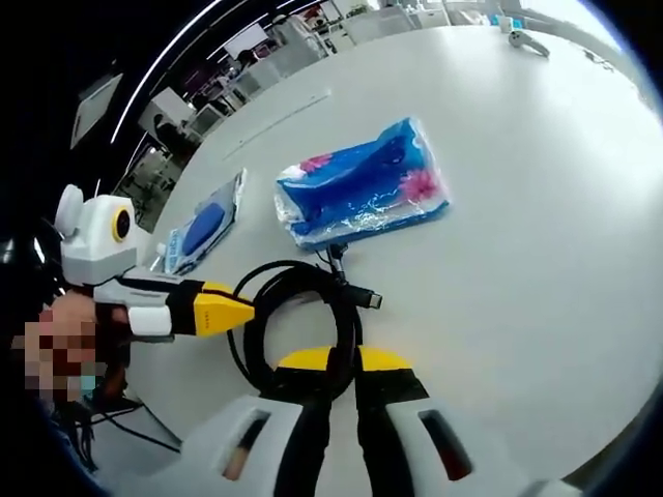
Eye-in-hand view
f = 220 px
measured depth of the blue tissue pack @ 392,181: 16.6 cm
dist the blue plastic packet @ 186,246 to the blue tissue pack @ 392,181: 33.1 cm
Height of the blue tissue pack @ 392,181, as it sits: 4.1 cm
